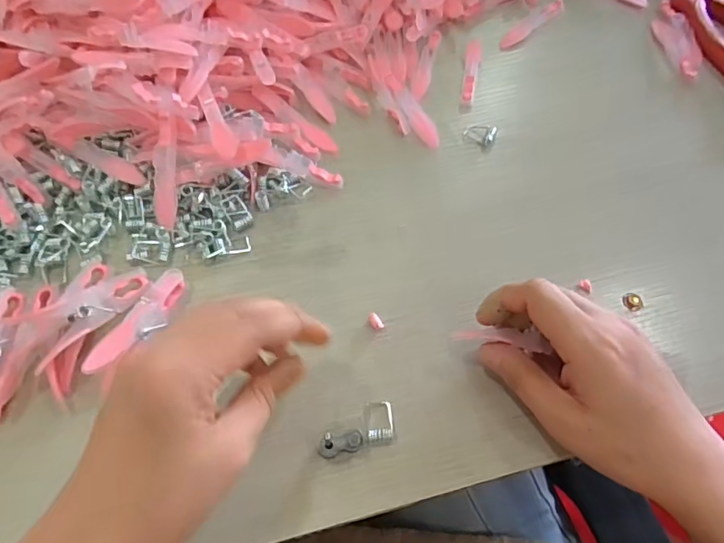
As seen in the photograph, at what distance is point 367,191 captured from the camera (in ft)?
1.223

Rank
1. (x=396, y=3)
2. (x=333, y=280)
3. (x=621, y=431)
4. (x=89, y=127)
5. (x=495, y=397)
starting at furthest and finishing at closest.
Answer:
(x=396, y=3) > (x=89, y=127) > (x=333, y=280) > (x=495, y=397) > (x=621, y=431)

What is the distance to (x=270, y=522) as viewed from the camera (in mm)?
270

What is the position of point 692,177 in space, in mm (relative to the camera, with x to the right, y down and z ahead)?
(259, -73, 402)

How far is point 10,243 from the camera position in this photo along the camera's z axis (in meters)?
0.351

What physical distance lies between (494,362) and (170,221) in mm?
227

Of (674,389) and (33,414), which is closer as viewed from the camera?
(674,389)

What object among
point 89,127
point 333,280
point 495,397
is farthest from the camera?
point 89,127

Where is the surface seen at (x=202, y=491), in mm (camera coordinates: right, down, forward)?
(-65, 90, 216)

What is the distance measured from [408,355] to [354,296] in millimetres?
52

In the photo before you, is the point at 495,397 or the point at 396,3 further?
the point at 396,3

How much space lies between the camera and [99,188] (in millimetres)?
363

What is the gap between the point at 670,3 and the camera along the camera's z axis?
45.7 centimetres

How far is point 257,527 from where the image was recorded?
26.9cm

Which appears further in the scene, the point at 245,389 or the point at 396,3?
the point at 396,3

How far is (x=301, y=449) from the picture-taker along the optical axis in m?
0.287

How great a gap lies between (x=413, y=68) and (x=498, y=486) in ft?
1.072

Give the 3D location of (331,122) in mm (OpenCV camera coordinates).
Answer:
(-23, -115, 404)

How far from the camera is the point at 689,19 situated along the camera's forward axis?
0.439 metres

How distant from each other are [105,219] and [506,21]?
36.7cm

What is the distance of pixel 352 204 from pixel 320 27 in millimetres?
159

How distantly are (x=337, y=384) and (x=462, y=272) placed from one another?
0.108 m

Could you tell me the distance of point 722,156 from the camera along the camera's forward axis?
0.389 metres
